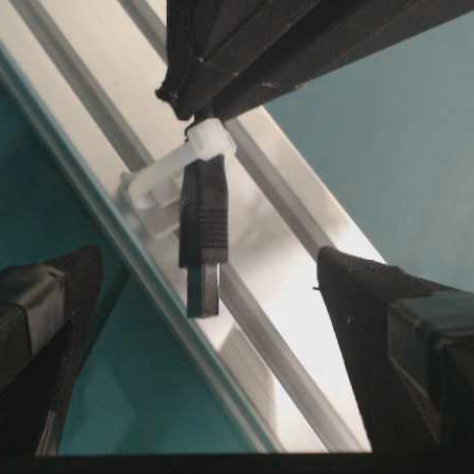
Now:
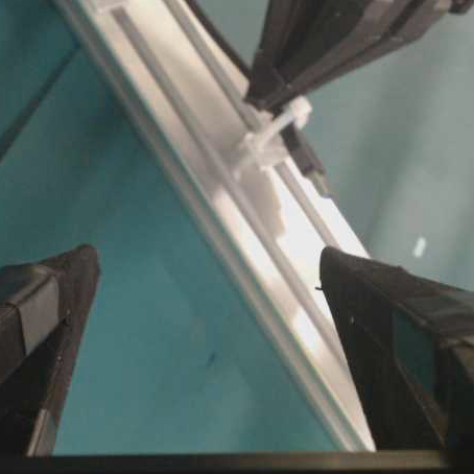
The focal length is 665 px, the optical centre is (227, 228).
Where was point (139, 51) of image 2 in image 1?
[233, 301]
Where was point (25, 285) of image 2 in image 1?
on the gripper
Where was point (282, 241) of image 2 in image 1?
out of view
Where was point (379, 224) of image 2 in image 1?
out of view
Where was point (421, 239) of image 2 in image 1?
out of view
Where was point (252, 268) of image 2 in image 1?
out of view
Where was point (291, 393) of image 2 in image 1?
out of view
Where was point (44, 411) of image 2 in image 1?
on the gripper
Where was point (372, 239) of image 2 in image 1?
out of view
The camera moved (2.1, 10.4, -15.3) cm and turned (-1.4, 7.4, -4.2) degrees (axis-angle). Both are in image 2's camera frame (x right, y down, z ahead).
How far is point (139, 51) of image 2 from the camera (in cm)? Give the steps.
Same point in image 1: (233, 301)
Lens distortion: small
Without the rotation = (233, 301) rotated by (1.4, -7.4, 4.2) degrees = (142, 282)
Parallax in y = 282 − 51 = 231 px
Pixels from centre = 282 − 228 = 54 px
Depth = (focal length × move down − pixels from centre × move ahead) / parallax = (665 × 10.4 − 54 × (-15.3)) / 231 = (6916 − (-826.2)) / 231 = 7742.2 / 231 = 33.5 cm
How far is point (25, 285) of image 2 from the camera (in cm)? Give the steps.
Same point in image 1: it moves with the camera, so can't triangulate
Estimated depth ≈ 11.6 cm
